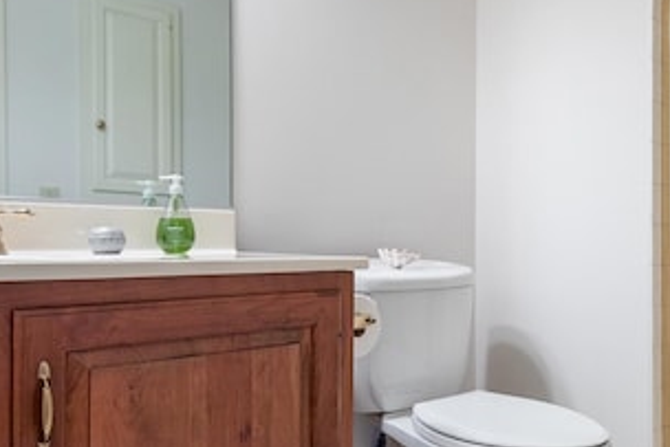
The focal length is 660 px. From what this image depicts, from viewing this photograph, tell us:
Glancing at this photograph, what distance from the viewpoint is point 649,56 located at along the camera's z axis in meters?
1.66

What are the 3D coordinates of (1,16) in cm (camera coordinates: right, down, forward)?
(-64, -41, 142)

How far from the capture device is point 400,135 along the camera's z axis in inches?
78.5

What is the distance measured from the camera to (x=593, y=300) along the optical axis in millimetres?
1779

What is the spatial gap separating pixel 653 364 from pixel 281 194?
1075mm

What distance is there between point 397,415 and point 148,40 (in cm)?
104

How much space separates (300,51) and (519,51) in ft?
2.33

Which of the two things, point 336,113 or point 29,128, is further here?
point 336,113

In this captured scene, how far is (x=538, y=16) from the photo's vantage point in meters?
1.97

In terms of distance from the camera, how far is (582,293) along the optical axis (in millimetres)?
1810

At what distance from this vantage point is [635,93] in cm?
169

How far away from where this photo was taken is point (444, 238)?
209 cm

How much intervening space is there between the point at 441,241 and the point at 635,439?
0.81 meters

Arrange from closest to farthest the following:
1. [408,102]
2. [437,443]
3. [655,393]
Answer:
[437,443], [655,393], [408,102]

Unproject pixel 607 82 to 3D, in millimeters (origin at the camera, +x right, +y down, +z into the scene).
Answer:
(768, -398, 1768)

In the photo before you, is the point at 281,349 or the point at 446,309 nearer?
the point at 281,349

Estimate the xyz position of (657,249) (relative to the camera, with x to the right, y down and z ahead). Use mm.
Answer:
(858, 70, 1646)

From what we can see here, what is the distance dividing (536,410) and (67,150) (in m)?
1.16

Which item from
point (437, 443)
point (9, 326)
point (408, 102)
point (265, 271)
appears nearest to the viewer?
point (9, 326)

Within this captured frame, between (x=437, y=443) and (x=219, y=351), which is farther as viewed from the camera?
(x=437, y=443)

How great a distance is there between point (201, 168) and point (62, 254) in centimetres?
37

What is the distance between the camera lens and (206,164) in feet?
5.40

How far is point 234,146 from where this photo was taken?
1695mm
